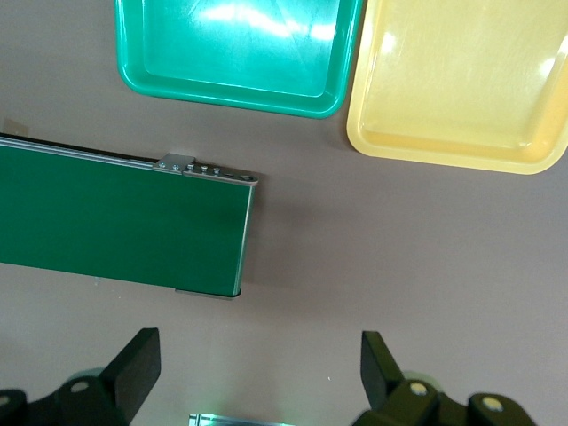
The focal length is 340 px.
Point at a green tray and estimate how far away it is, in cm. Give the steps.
Pixel: (235, 53)
Edge pixels: (117, 59), (351, 59)
Size in pixels = 351 - 117 = 234 px
Real size ≈ 25.3 cm
Depth = focal length · real size / size in pixels = 340 · 25.3 / 234 = 36.8 cm
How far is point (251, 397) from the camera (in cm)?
60.7
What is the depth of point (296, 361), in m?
0.574
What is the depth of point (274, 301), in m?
0.525
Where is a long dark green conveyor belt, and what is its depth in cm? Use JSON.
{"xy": [115, 222], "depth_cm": 39.6}
